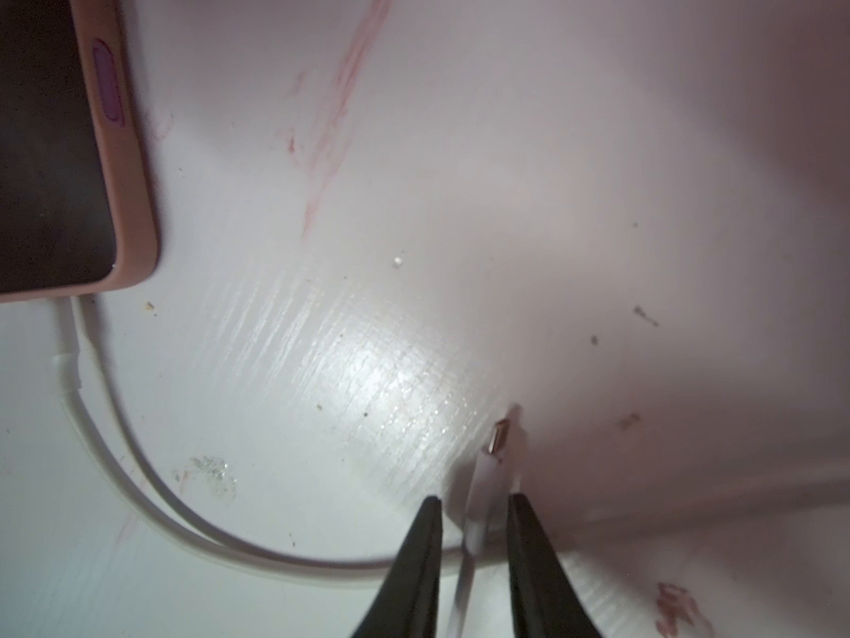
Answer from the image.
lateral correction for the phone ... Left
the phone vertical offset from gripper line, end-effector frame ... Up 65 mm
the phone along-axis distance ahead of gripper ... 39 mm
